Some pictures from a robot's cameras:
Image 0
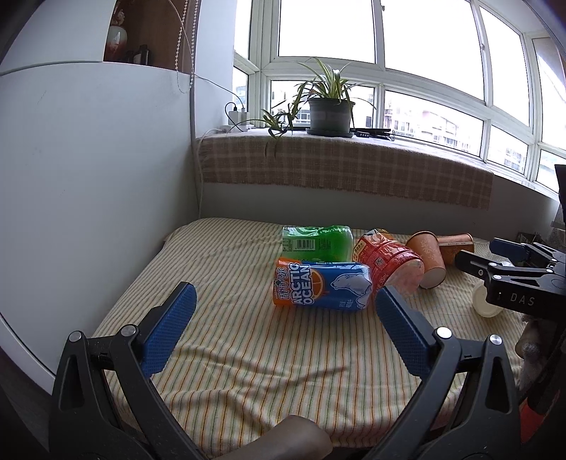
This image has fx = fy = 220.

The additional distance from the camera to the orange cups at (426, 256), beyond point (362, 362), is 10 cm.
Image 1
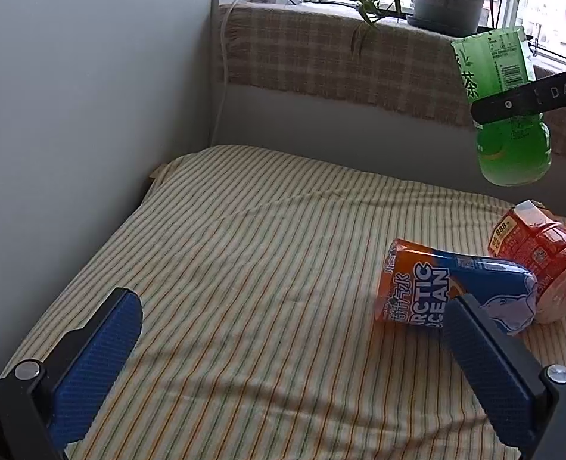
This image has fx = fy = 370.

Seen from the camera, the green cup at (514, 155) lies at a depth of 23 cm.
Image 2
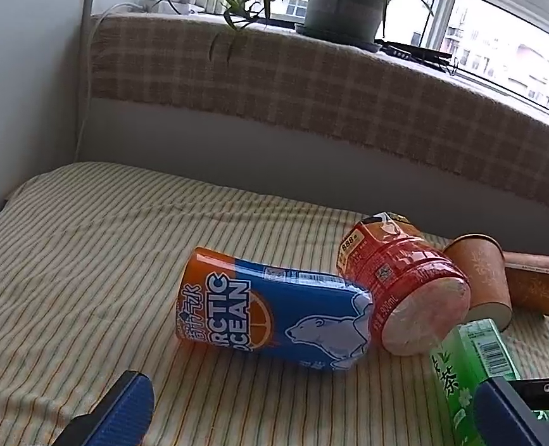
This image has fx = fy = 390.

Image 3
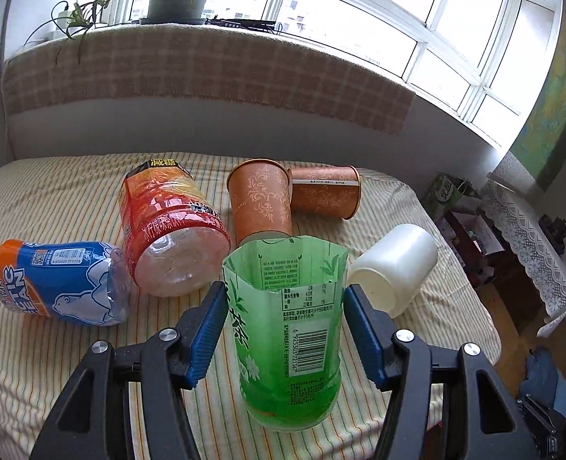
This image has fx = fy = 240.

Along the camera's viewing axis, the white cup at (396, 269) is 19 cm out.
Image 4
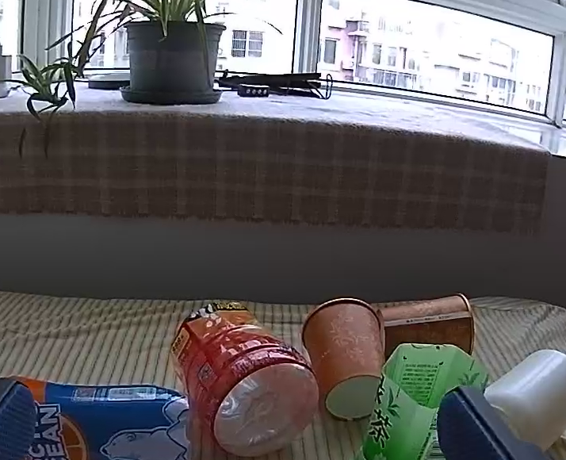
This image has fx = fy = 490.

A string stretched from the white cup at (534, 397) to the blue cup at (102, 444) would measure 29 cm.
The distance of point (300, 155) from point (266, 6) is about 86 cm.
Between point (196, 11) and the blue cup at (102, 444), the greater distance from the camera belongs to point (196, 11).
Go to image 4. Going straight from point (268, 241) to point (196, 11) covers 33 cm.
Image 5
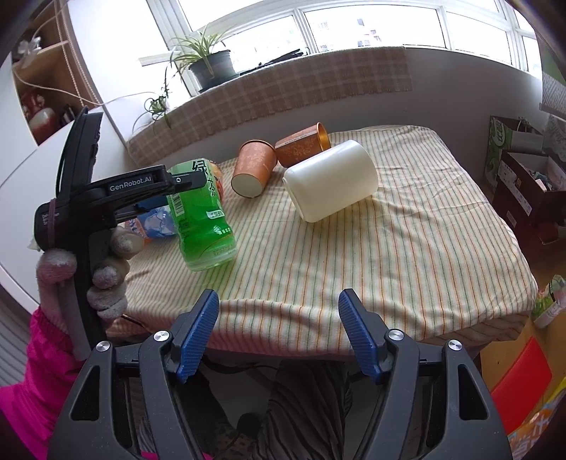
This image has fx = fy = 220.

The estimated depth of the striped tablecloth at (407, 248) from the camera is 19 cm.
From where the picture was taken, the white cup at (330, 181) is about 22 cm away.
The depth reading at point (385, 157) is 31 cm.
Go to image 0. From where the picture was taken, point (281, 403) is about 16 cm away.
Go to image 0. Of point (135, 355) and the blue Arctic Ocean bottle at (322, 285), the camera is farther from the blue Arctic Ocean bottle at (322, 285).
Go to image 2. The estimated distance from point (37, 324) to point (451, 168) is 56 cm.
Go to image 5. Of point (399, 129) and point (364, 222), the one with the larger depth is point (399, 129).
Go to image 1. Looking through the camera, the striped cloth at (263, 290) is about 30 cm away.
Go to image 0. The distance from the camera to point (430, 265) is 28 cm.
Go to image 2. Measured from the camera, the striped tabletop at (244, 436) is 21 cm away.
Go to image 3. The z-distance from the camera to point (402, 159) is 59 cm.
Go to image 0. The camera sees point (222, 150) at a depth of 56 cm.
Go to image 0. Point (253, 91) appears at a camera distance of 108 cm.
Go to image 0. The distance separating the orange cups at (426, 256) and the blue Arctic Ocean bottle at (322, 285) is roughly 19 cm.
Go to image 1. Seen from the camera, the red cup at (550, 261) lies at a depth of 24 cm.
